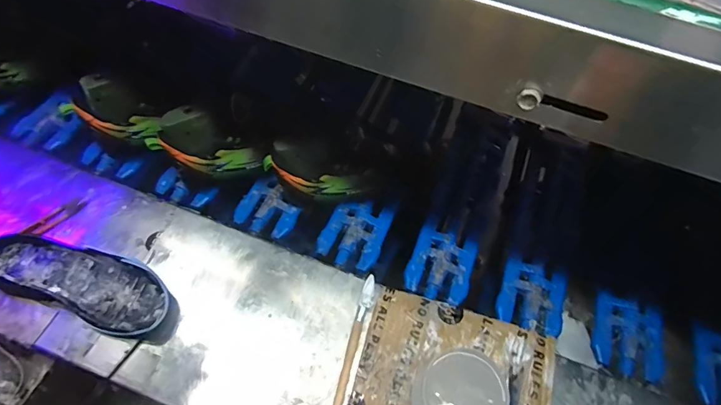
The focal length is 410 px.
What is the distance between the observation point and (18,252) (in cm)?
52.4

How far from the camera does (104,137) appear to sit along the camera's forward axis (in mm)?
687

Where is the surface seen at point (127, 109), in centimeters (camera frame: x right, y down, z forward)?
(-35.4, -14.0, 62.8)

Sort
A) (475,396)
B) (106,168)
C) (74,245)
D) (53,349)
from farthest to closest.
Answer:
(106,168) → (74,245) → (53,349) → (475,396)

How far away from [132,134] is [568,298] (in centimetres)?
77.5

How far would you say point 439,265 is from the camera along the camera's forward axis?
24.06 inches

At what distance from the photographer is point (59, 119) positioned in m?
0.72

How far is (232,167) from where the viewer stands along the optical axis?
0.64 meters

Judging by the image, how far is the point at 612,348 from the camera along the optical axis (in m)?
0.58

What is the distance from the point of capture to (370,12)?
2.002 ft

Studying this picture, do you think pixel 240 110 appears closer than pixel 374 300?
No

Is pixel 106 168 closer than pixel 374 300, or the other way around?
pixel 374 300

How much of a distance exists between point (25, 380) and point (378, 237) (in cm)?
50.9

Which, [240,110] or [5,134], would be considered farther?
[5,134]

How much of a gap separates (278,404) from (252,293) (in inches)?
5.73

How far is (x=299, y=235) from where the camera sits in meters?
0.85

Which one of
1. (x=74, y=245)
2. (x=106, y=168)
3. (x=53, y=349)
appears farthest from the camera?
(x=106, y=168)

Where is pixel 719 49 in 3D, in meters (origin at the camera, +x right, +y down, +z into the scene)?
(0.216, -0.092, 0.253)

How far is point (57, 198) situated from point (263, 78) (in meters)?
0.35

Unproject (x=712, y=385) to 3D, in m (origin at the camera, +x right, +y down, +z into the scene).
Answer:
(0.501, 0.261, 0.570)

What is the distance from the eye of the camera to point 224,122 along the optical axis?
0.60 meters

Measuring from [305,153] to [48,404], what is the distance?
52.4 cm

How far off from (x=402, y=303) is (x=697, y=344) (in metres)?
0.46
